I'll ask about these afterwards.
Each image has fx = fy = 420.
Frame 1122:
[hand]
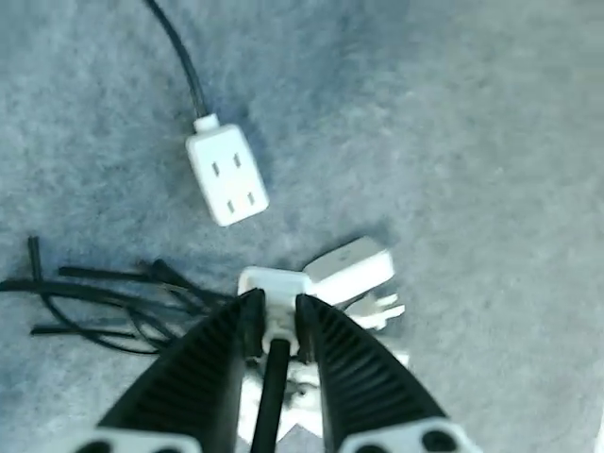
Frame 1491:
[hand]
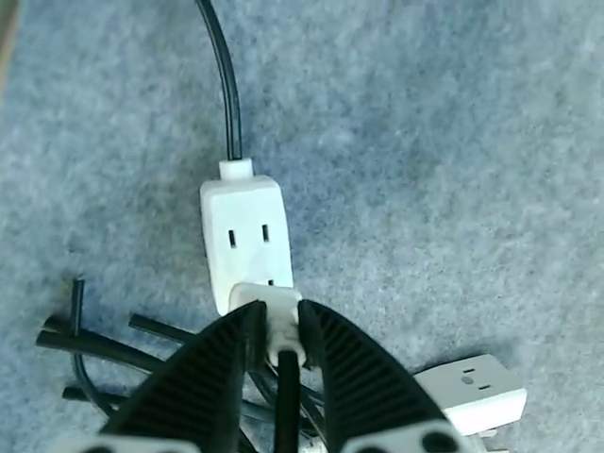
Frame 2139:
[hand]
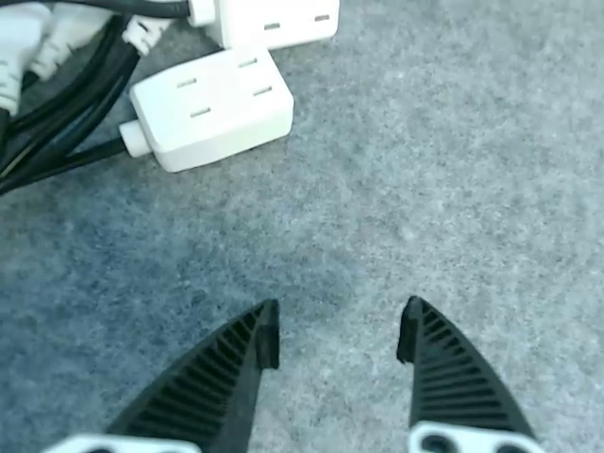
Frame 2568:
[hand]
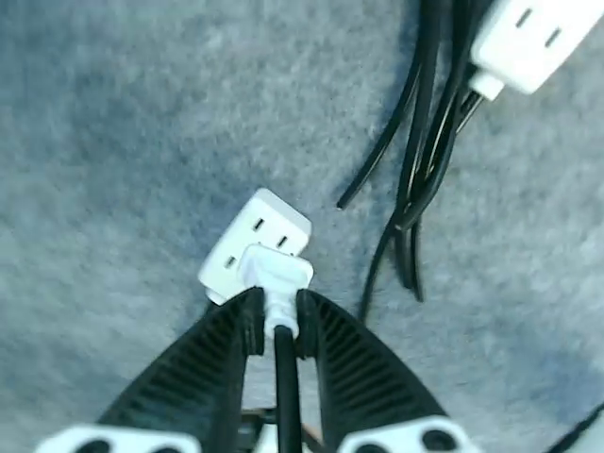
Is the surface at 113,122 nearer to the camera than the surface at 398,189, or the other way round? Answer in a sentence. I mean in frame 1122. The closer one is the surface at 113,122.
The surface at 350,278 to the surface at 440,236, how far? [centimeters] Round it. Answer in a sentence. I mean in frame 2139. I'd say 4cm.
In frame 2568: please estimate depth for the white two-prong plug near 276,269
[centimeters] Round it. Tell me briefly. Estimated at 15cm.
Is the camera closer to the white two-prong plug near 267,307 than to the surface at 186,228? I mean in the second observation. Yes.
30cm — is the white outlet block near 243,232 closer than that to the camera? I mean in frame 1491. Yes.
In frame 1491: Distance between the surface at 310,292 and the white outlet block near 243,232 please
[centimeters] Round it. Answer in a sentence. I get 5cm.
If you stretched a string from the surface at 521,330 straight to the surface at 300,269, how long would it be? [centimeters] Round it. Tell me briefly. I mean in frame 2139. Best guess: 9cm.
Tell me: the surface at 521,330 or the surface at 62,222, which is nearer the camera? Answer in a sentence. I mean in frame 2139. The surface at 62,222 is closer.
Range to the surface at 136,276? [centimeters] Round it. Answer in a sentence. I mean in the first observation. That's 23cm.
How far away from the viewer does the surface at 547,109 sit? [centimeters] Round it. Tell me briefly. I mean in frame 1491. Close to 19cm.
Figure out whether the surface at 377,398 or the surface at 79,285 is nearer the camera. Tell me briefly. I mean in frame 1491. The surface at 377,398, I think.
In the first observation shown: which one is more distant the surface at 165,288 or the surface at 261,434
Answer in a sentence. The surface at 165,288 sits farther back.
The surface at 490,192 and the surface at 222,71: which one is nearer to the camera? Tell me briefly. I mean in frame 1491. Closer: the surface at 222,71
